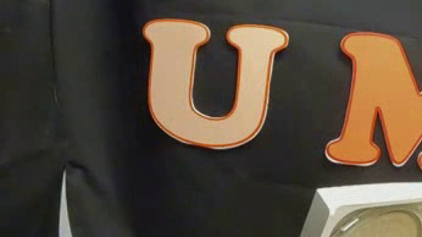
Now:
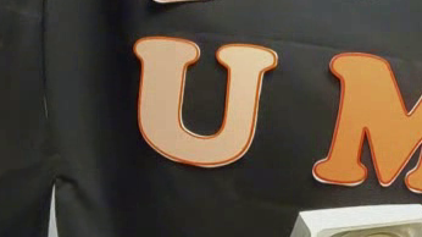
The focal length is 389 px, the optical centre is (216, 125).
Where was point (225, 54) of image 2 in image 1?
[235, 35]
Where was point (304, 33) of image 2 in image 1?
[314, 13]
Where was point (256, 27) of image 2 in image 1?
[266, 8]
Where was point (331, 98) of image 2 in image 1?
[342, 78]
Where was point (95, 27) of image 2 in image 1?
[104, 11]
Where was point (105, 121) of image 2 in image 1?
[115, 105]
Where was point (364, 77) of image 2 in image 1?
[375, 57]
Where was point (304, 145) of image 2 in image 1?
[316, 126]
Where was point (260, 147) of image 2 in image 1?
[272, 128]
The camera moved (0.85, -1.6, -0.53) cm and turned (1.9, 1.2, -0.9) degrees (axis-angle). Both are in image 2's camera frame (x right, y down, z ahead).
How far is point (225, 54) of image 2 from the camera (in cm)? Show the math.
Same point in image 1: (235, 35)
Lens distortion: too large to triangulate
Depth ~ 84.8 cm
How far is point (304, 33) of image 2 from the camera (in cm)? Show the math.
Same point in image 1: (314, 13)
Lens distortion: too large to triangulate
Depth ~ 81.0 cm
